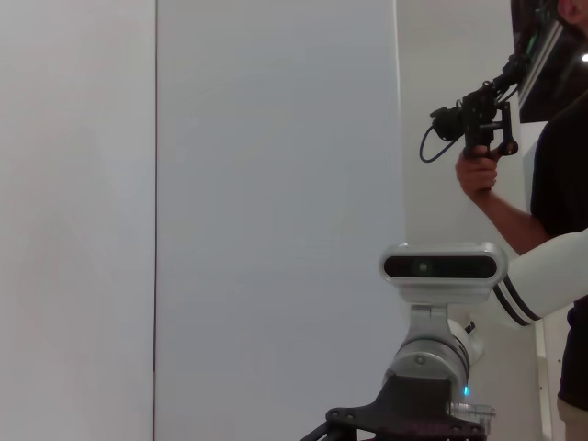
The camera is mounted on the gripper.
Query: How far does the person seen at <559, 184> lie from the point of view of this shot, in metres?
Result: Approximately 0.936 m.
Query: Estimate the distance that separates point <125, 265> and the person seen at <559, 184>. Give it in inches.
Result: Around 27.7 in.
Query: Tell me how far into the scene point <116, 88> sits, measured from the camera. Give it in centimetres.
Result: It's about 78.9 cm away.
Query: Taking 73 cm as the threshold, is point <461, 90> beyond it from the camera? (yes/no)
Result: yes
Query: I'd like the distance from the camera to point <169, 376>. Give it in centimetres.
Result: It's about 82.9 cm away.
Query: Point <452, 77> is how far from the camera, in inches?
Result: Point <452, 77> sits about 65.6 in away.
